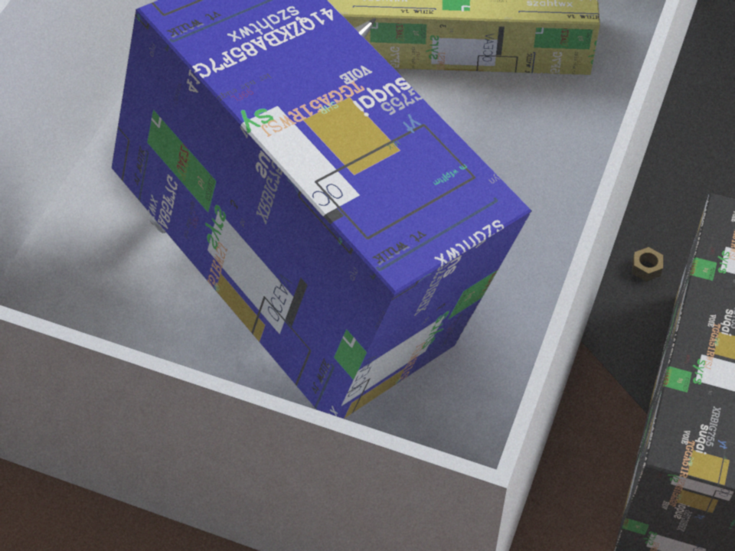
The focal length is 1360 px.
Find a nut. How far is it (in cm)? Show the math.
Pixel: (650, 258)
Opposite edges: (647, 247), (647, 280)
Size in pixels = 280 − 247 = 33 px
Physical size ≈ 1.6 cm
Depth = focal length × physical size / size in pixels = 1360 × 1.6 / 33 = 65.9 cm
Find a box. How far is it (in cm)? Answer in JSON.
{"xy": [310, 189], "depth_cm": 45.6}
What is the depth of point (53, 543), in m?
0.546
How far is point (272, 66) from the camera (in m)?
0.483
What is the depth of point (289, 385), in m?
0.585
